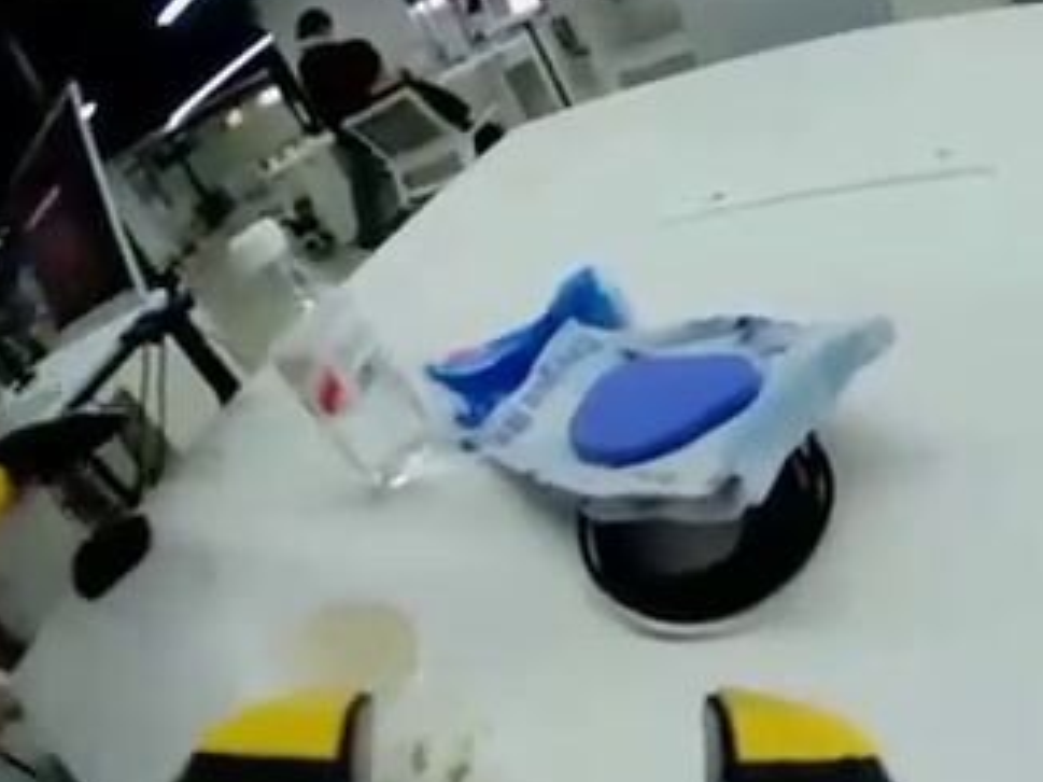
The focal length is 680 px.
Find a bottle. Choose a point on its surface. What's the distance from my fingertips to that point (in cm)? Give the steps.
Where the fingertips would meet: at (586, 676), depth ~ 12.8 cm
Bottle: at (330, 357), depth ~ 36.2 cm
Forward = object depth - fingertip depth = 36.2 - 12.8 = 23.4 cm
Right of the fingertips ~ -12.1 cm
Down from the fingertips ~ -7.9 cm
Straight-line distance = sqrt(forward**2 + right**2 + down**2) = sqrt(23.4**2 + (-12.1)**2 + (-7.9)**2) = 27.5 cm
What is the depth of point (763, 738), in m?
0.091
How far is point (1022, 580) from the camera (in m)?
0.186
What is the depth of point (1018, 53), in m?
0.544
